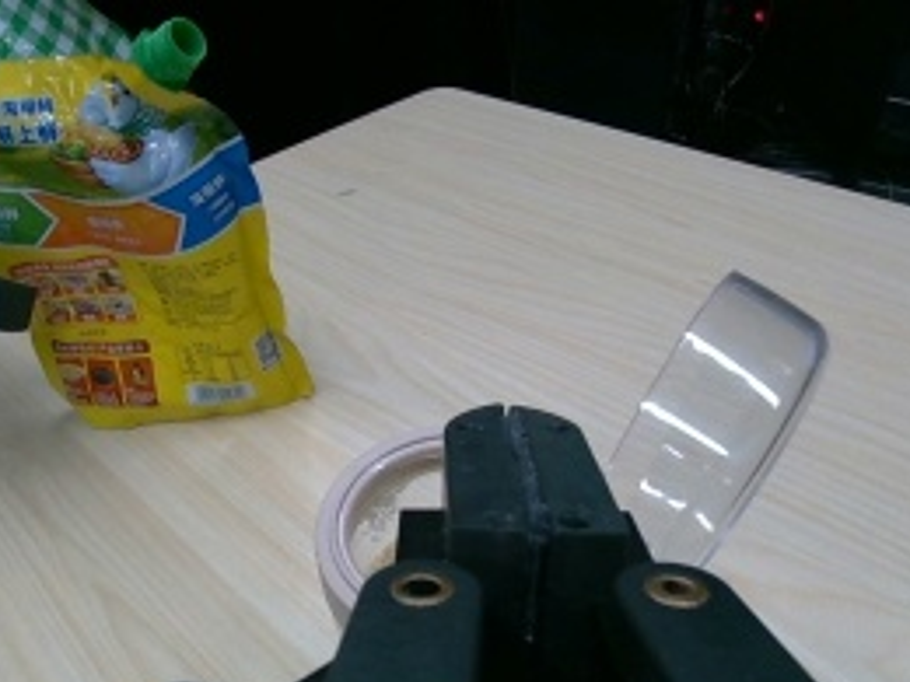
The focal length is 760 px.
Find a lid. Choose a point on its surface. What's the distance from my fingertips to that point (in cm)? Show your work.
Where the fingertips would meet: at (499, 463), depth ~ 11.2 cm
Lid: at (722, 421), depth ~ 12.4 cm
Forward = object depth - fingertip depth = 12.4 - 11.2 = 1.2 cm
Right of the fingertips ~ 3.7 cm
Down from the fingertips ~ -0.6 cm
Straight-line distance = sqrt(forward**2 + right**2 + down**2) = sqrt(1.2**2 + 3.7**2 + (-0.6)**2) = 3.9 cm
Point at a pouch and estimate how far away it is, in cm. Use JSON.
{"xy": [110, 264], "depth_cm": 34.4}
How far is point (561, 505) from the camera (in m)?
0.082
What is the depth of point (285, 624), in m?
0.304
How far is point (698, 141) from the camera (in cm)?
195.4
